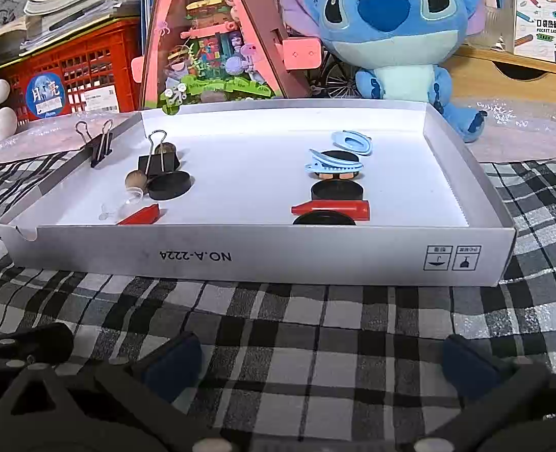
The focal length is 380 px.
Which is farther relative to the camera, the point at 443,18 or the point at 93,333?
the point at 443,18

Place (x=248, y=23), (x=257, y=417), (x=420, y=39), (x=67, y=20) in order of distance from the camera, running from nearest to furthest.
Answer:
(x=257, y=417) → (x=420, y=39) → (x=248, y=23) → (x=67, y=20)

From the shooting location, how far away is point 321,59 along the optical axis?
14.28 inches

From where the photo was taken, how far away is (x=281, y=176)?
27.2 cm

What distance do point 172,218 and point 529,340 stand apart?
0.21 meters

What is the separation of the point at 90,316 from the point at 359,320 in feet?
0.43

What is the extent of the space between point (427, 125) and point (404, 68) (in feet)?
0.20

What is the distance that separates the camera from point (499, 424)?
5.5cm

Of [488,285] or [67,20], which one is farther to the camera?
[67,20]

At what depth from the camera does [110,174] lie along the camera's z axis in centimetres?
30.5

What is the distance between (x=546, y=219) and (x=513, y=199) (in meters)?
0.04

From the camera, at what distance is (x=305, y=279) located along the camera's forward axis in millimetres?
174

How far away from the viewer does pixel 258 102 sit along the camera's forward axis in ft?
1.17

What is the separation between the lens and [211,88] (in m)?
0.37

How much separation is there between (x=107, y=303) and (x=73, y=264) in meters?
0.04

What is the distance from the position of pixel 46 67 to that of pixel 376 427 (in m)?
0.63

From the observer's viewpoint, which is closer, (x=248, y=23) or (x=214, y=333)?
(x=214, y=333)

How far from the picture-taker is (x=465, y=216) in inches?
8.35

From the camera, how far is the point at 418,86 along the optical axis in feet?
1.07

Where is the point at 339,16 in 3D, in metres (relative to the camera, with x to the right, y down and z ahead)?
(0.052, -0.197, 0.314)

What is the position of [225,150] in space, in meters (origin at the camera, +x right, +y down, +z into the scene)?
(-0.046, -0.065, 0.324)

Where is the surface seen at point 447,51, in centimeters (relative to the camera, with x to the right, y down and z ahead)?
(15.4, -16.9, 30.7)

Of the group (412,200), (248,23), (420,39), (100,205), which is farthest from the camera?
(248,23)
